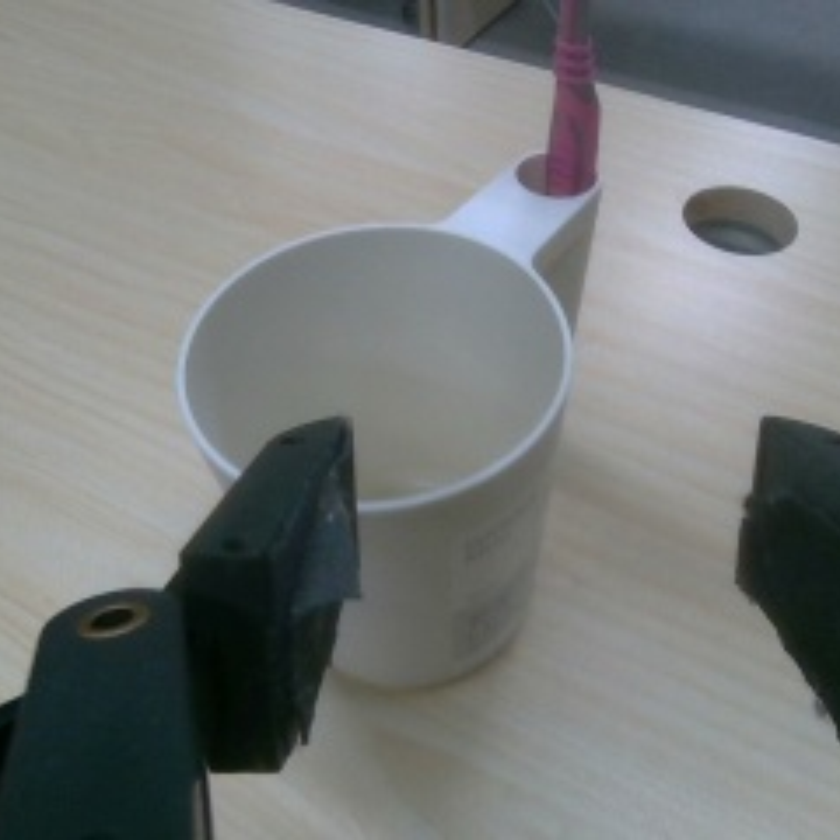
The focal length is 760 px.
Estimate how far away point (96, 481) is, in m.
0.243
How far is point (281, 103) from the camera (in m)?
0.387
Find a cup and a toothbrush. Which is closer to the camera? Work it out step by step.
Cup: pixel (397, 323), depth ~ 18.4 cm
Toothbrush: pixel (575, 103), depth ~ 16.3 cm
Compare the depths: 16.3 < 18.4
Closer: toothbrush
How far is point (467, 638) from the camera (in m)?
0.179
